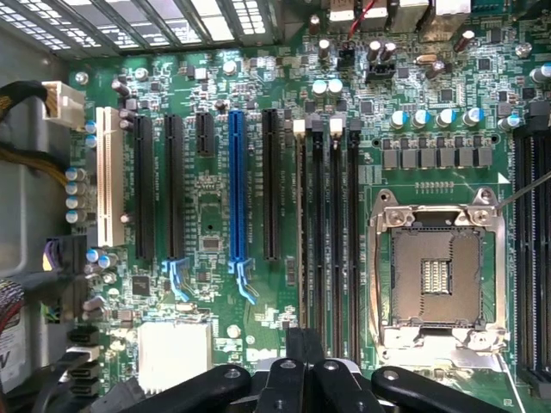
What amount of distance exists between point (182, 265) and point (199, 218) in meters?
0.031

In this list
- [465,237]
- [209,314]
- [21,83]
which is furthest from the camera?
[209,314]

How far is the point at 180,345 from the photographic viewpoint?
206mm

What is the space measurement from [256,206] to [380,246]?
7.8 centimetres

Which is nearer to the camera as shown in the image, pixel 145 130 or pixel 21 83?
pixel 21 83

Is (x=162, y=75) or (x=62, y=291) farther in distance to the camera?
(x=162, y=75)

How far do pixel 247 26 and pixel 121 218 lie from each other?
13.5 cm

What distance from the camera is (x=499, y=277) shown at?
193 millimetres

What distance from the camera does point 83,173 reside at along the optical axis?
0.221 m

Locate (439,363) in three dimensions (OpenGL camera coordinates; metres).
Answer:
(0.093, -0.087, -0.190)

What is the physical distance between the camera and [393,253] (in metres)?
0.199

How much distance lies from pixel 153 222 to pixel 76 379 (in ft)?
0.375

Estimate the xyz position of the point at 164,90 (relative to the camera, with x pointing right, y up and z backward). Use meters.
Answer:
(-0.071, 0.077, -0.217)

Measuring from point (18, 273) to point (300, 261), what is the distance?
0.163 meters

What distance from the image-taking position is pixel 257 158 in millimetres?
210

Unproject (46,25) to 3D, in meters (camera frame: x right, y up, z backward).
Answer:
(-0.124, 0.101, -0.182)

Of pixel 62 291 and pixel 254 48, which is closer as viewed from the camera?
pixel 62 291

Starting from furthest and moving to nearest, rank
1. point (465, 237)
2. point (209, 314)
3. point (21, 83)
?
1. point (209, 314)
2. point (465, 237)
3. point (21, 83)

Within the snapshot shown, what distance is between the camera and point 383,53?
0.638 ft

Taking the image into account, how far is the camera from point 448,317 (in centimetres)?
19.5

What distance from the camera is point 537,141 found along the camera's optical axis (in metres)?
0.187

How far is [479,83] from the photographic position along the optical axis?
194 millimetres

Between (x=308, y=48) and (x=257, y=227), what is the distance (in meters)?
0.114
